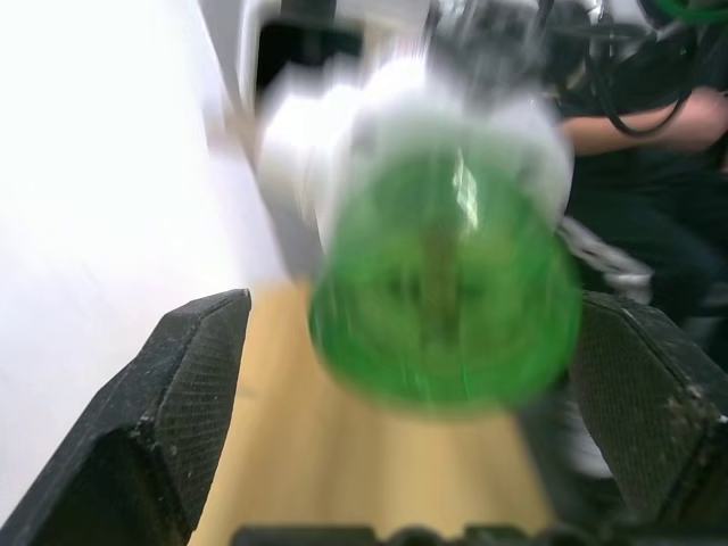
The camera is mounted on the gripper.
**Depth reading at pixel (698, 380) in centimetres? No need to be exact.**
6 centimeters

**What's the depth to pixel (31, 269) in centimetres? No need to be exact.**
29 centimeters

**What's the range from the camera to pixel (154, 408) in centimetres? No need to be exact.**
6 centimeters

